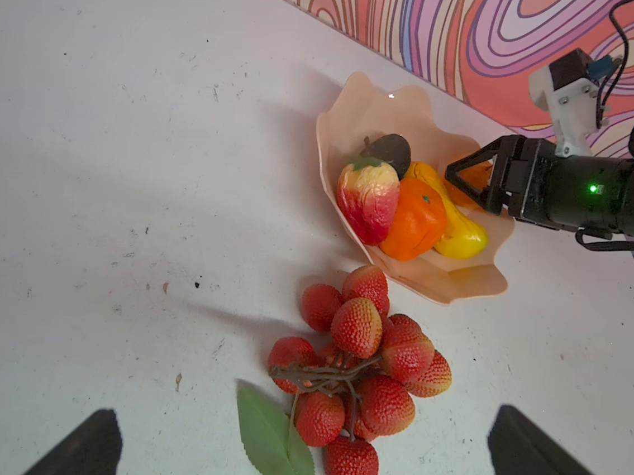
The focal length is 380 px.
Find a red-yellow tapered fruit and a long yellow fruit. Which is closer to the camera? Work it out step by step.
Red-yellow tapered fruit: at (349, 456), depth ≈ 26.2 cm
Long yellow fruit: at (465, 240), depth ≈ 38.3 cm
Depths: 26.2 < 38.3
Answer: red-yellow tapered fruit
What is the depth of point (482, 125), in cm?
64.7
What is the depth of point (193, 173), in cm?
33.7
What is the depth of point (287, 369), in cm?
24.8
